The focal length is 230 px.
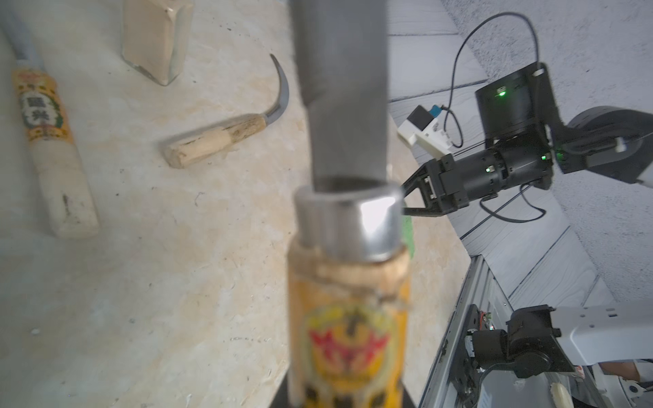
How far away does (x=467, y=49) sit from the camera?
535 mm

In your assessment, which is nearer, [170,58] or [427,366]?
[170,58]

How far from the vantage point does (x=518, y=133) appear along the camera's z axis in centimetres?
25.6

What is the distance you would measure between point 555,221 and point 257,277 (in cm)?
68.5

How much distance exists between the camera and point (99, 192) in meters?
0.182

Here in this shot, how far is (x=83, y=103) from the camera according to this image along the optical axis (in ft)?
0.645

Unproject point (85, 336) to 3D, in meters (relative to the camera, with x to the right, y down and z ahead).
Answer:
(-0.166, 0.074, 0.151)

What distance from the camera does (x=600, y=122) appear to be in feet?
0.745

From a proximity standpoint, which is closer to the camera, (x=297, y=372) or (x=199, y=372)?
(x=297, y=372)

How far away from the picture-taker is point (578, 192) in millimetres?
509

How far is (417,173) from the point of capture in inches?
12.09

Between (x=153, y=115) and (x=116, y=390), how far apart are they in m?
0.222

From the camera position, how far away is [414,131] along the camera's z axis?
336 millimetres

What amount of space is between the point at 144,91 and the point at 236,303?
0.729ft

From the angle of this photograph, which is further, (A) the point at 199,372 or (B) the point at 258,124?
(B) the point at 258,124

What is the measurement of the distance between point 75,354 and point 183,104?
0.747 ft

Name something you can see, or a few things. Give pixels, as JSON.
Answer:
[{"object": "sickle", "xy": [348, 317]}, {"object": "shiny ferrule", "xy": [353, 218]}]

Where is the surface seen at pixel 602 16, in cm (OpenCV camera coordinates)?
(47.6, -33.4, 40.5)
